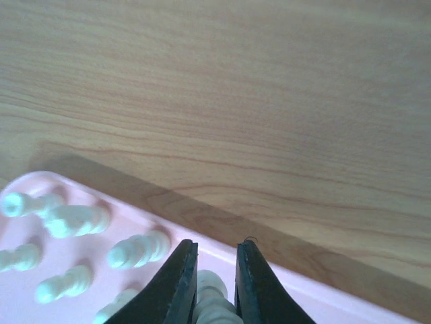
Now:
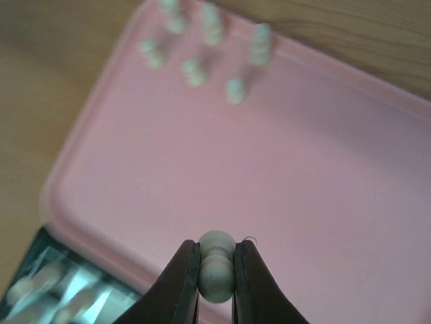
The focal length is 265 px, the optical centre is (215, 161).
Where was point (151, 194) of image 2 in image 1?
out of view
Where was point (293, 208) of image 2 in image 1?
out of view
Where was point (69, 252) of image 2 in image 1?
out of view
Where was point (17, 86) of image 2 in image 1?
out of view
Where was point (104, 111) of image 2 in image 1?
out of view
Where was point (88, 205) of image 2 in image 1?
out of view
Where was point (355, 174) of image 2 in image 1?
out of view
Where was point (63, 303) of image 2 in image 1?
out of view
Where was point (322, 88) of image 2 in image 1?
hidden
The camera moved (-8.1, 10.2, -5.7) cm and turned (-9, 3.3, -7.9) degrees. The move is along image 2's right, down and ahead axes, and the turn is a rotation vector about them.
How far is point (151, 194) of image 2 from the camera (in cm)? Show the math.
Same point in image 1: out of view, so can't triangulate
Depth by eye: about 21.7 cm
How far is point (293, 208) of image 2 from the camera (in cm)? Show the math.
Same point in image 1: out of view, so can't triangulate
Depth by eye: about 20.3 cm
